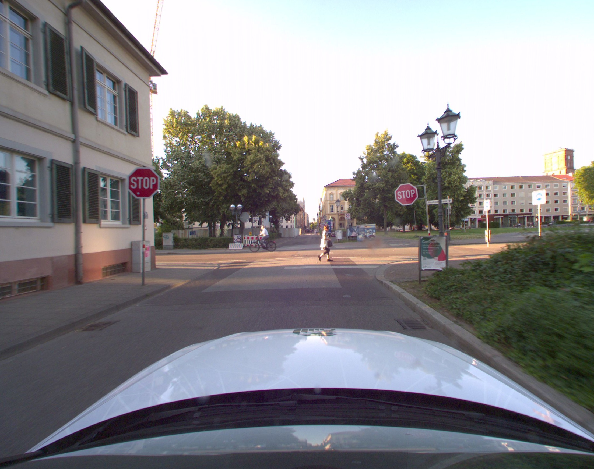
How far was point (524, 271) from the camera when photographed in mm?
4305

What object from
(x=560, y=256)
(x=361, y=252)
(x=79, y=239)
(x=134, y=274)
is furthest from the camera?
(x=361, y=252)

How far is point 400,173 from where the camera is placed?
36.0 m

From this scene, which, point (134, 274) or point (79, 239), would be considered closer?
point (79, 239)

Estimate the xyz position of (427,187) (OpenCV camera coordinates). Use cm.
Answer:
(1368, -487, 2637)

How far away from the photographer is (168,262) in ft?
46.3

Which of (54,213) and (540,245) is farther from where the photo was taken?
(54,213)

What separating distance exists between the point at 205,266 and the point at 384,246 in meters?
13.8

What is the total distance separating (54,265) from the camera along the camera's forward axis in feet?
23.3

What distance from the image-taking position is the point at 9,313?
16.8ft

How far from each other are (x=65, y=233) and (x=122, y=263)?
249 centimetres

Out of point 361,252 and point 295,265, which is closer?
point 295,265

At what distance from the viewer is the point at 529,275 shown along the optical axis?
4.12 m

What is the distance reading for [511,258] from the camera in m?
4.72

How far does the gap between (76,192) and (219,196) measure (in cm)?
1786

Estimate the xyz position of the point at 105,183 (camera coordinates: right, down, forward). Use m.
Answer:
(-6.39, -1.70, 9.09)

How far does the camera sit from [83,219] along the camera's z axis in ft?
26.1

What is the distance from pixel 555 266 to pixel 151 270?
11931 millimetres

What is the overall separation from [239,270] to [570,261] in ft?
31.4

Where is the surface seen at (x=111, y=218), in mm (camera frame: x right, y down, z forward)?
(-6480, -563, 9572)

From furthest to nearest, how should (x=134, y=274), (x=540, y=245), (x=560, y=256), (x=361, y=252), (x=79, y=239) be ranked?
(x=361, y=252) > (x=134, y=274) > (x=79, y=239) > (x=540, y=245) > (x=560, y=256)

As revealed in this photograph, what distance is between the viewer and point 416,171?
143 ft

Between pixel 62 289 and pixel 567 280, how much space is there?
10560 millimetres
